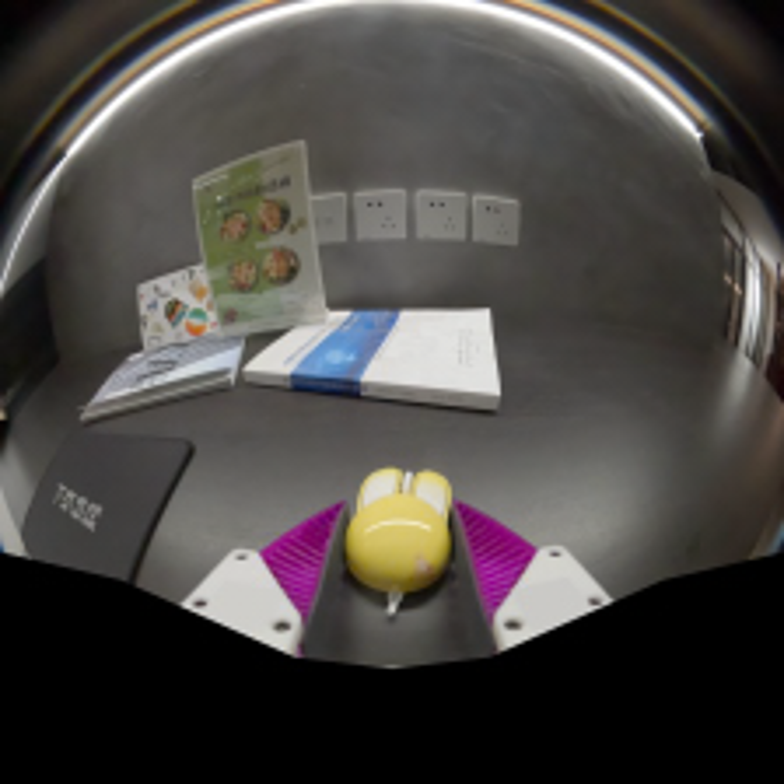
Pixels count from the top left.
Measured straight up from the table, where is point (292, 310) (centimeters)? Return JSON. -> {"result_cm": 4.4}
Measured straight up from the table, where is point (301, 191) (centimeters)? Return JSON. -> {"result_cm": 23.7}
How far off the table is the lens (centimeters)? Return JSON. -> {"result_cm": 17.8}
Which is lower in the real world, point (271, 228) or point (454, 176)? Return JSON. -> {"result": "point (271, 228)"}
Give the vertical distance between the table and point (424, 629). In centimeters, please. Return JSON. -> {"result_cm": 0.0}
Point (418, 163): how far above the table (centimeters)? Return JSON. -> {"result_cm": 28.7}
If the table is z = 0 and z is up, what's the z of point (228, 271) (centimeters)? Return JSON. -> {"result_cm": 12.6}
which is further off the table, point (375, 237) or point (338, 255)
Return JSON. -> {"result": "point (375, 237)"}
